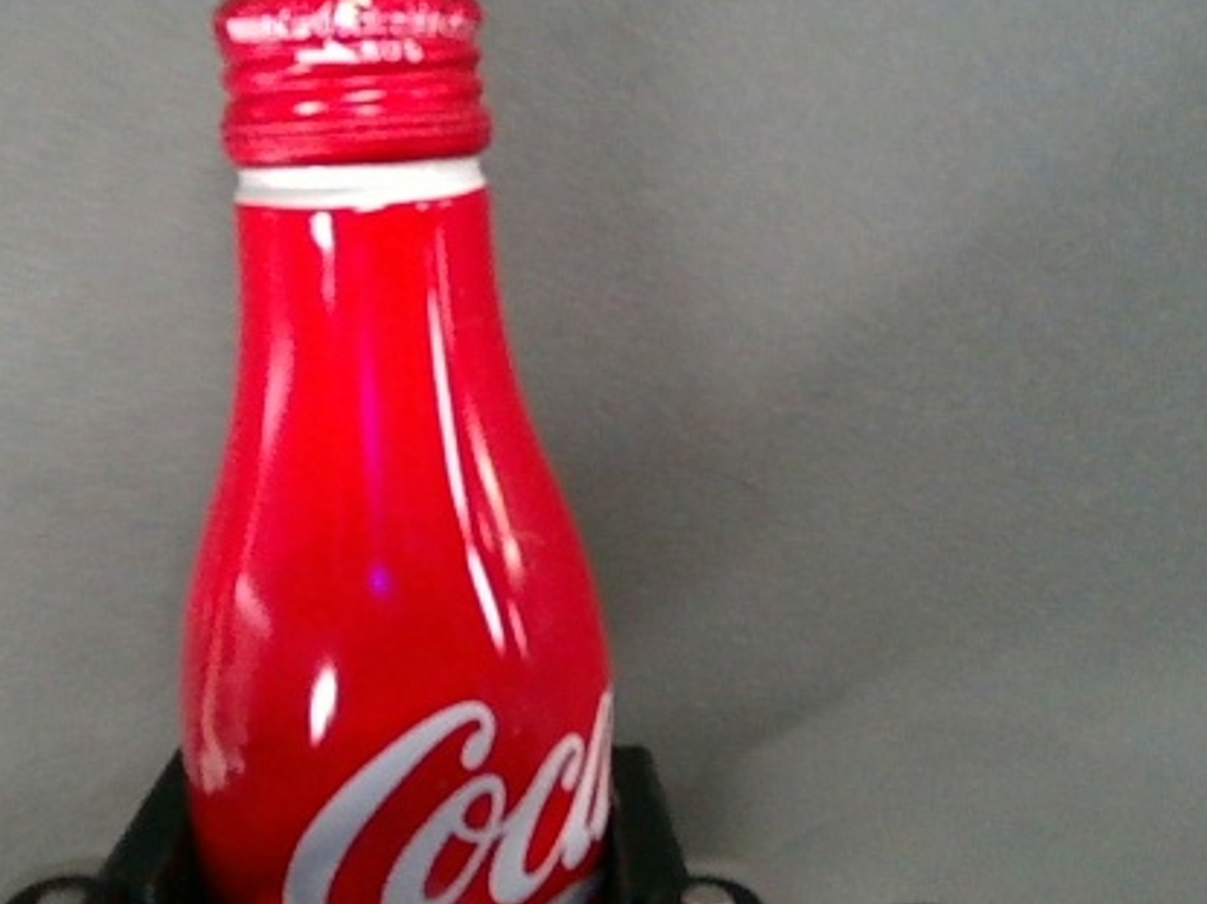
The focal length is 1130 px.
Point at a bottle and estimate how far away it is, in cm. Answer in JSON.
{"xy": [394, 640], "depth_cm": 11.0}
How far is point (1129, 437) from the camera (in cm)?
16.3
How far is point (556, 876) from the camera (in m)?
0.122
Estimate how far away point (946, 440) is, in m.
0.163
